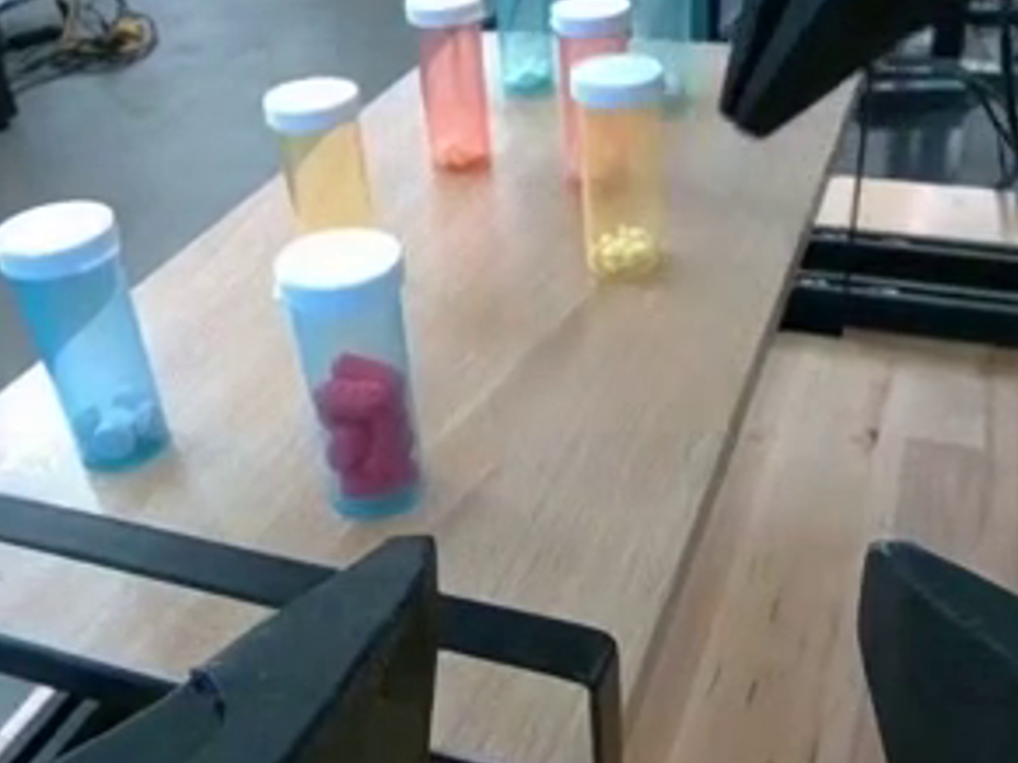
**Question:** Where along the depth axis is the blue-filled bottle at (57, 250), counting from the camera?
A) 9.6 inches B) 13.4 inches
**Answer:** A

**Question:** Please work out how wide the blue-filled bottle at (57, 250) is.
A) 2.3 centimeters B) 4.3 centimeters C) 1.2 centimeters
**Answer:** A

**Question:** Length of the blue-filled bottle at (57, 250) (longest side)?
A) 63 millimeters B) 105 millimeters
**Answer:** A

